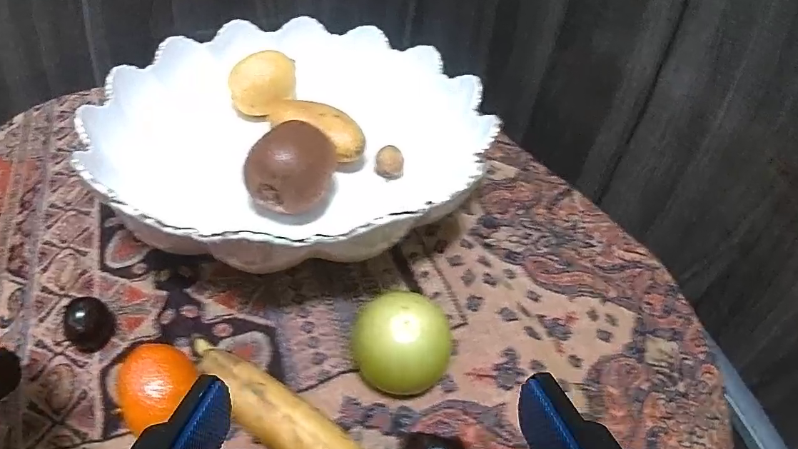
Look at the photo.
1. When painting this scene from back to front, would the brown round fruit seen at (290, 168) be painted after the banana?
No.
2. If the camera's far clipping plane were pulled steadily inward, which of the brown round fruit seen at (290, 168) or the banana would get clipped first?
The brown round fruit.
